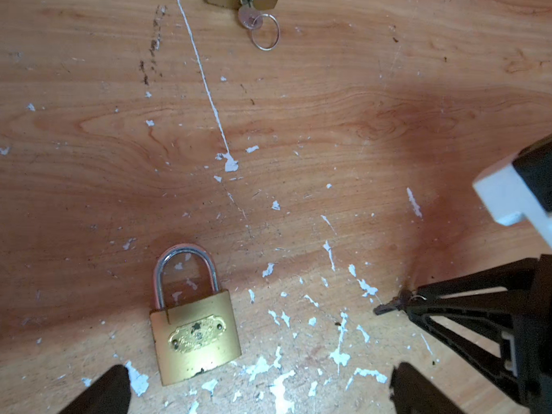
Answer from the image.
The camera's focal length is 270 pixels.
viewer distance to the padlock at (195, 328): 159 mm
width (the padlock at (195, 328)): 48 mm
